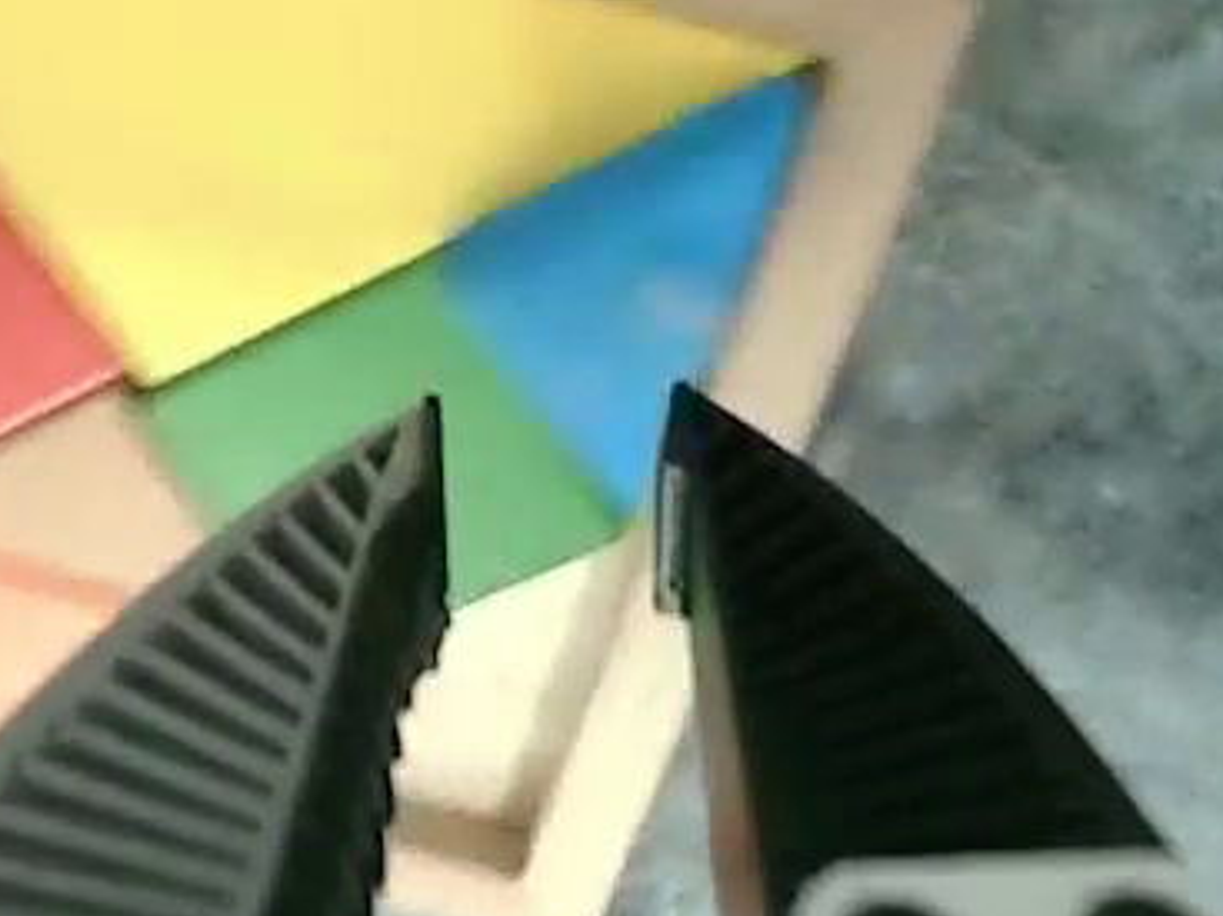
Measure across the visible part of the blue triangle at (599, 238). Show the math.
True span ≈ 2.2 cm
Edges: (523, 201), (732, 305)
Apparent span = √((732 − 523)² + (305 − 201)²) = 233 px
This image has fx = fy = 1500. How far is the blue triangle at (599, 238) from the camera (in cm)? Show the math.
Depth = focal length × true span / apparent span = 1500 × 2.2 / 233 = 14.2 cm
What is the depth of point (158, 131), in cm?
13.7
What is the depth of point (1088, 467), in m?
0.157
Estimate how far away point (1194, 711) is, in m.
0.169
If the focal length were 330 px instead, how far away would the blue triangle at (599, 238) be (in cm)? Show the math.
Depth = focal length × true span / apparent span = 330 × 2.2 / 233 = 3.1 cm
